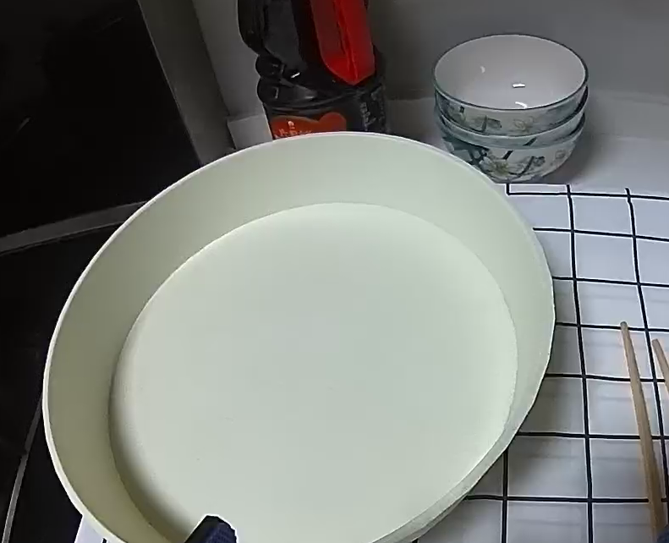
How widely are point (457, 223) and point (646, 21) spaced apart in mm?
270

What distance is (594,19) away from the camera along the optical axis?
1.234 feet

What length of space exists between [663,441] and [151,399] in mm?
318

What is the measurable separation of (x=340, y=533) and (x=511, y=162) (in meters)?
0.281

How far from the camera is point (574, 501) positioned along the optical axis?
23.5 cm

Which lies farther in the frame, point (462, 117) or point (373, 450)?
point (462, 117)

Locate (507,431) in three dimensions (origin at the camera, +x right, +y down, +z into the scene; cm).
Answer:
(7.0, 6.5, 19.5)

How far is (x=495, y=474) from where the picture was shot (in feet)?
0.844

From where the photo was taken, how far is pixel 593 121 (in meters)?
0.440

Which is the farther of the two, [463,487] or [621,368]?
[621,368]

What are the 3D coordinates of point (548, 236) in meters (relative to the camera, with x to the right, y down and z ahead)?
(0.152, -0.029, 0.352)

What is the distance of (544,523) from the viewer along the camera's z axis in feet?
0.762

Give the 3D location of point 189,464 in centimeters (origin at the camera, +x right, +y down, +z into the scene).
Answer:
(-8.7, 10.6, 27.8)

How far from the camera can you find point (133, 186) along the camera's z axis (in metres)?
0.484

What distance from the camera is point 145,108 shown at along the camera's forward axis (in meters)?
0.418

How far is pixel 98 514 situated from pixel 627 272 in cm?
36.3

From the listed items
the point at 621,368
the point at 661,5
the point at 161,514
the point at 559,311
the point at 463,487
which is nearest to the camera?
the point at 463,487

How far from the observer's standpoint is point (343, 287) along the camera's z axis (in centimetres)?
33.9

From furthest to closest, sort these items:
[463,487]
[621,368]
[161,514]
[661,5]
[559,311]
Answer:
1. [661,5]
2. [559,311]
3. [621,368]
4. [161,514]
5. [463,487]

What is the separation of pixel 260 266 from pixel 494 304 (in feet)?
0.539

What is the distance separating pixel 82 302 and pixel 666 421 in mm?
377

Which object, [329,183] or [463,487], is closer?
[463,487]

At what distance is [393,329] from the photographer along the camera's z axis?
1.017 ft
